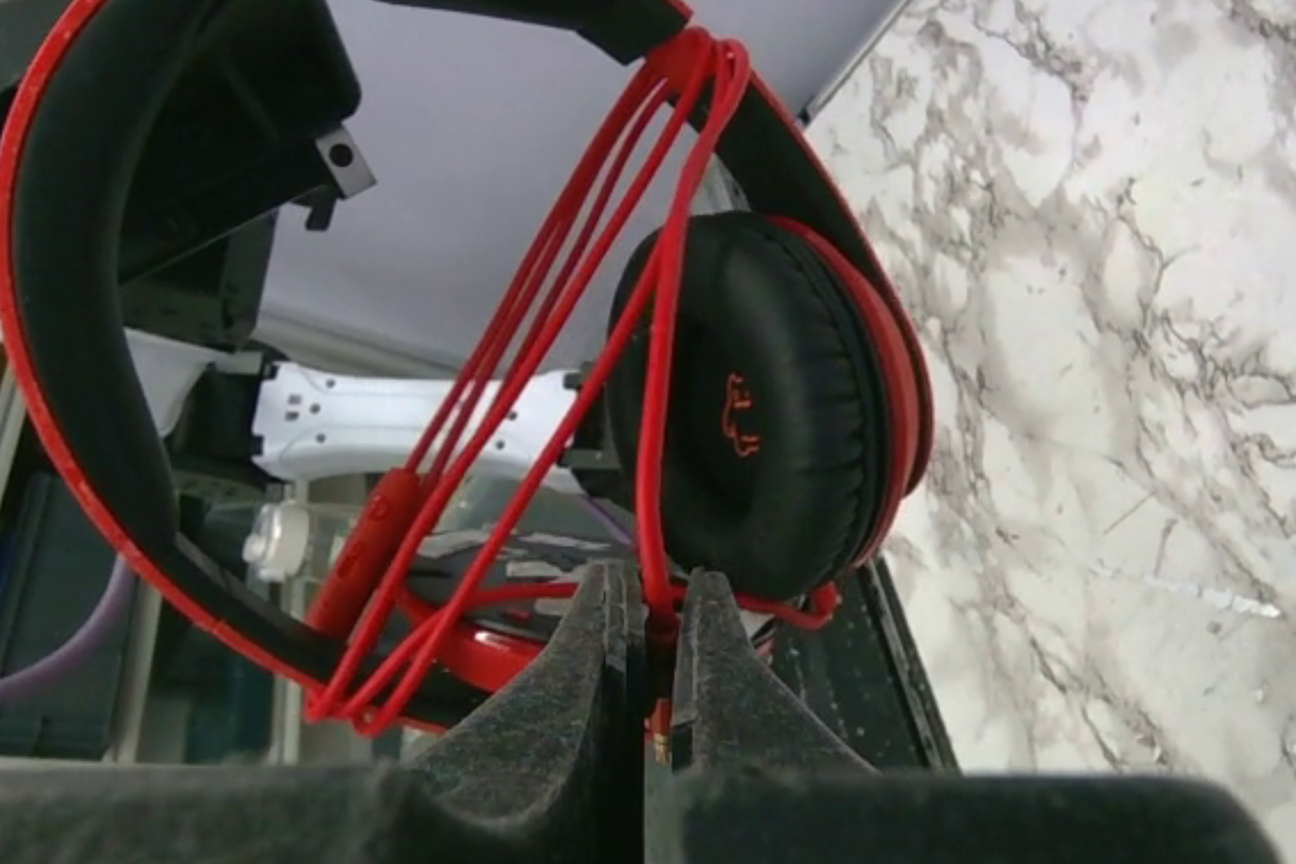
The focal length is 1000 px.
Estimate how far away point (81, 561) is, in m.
2.040
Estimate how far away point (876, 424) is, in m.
0.210
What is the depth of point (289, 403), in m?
0.581
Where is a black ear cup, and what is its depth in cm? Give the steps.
Location: (778, 403)
Endpoints: (766, 596), (798, 239)
Span in the image = sqrt((798 - 766)^2 + (596 - 239)^2) = 358 px
Physical span: about 8.0 cm
Depth = focal length * physical span / span in the image = 1000 * 8.0 / 358 = 22.3 cm
